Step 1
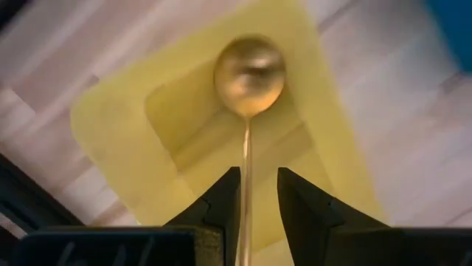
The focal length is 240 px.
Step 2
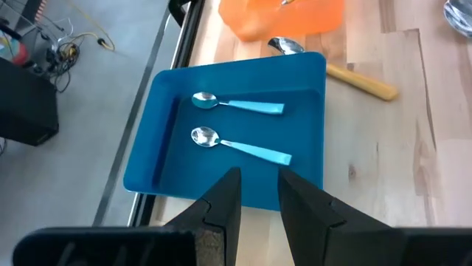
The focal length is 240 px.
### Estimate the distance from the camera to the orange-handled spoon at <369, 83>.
about 0.300 meters

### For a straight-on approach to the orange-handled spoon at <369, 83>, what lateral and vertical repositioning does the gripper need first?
0.155 meters right; 0.014 meters up

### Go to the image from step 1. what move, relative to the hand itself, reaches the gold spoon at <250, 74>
0.002 meters left; 0.039 meters up; 0.063 meters forward

